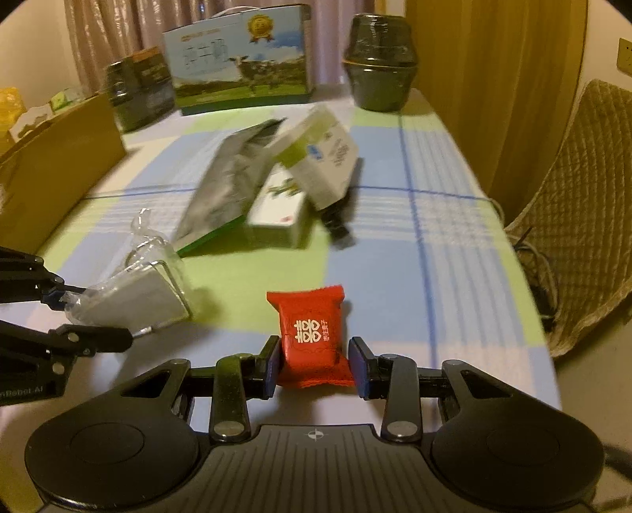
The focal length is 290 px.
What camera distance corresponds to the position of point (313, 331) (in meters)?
0.139

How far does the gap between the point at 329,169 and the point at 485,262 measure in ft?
0.498

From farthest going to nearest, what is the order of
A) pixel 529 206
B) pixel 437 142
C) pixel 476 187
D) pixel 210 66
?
pixel 529 206 > pixel 210 66 > pixel 437 142 > pixel 476 187

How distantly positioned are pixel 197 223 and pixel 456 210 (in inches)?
9.42

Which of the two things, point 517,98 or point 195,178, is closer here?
point 195,178

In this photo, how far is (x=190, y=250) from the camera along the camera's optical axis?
9.58 inches

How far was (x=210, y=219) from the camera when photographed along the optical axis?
22.3cm

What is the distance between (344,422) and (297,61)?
53.3cm

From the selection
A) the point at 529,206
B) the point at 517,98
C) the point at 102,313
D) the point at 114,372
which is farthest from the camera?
the point at 529,206

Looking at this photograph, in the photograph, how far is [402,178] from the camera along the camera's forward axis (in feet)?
0.980

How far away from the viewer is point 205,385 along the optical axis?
86mm

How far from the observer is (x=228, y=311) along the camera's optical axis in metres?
0.198

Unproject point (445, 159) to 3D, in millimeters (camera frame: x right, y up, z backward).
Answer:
(165, 144, -327)

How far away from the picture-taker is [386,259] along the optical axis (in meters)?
0.223

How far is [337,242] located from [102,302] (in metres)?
0.178

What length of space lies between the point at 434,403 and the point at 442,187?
0.235 meters

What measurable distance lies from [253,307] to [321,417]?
0.088 m

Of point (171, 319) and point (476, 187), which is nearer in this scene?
point (171, 319)

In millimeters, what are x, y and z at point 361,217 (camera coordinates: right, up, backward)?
(42, 50, -259)

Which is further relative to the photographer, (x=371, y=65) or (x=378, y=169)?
(x=371, y=65)

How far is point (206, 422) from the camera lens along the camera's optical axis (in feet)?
0.449

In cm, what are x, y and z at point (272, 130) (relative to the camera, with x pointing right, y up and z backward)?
(-4.6, 15.5, -29.0)

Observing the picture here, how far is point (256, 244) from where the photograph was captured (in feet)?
0.784
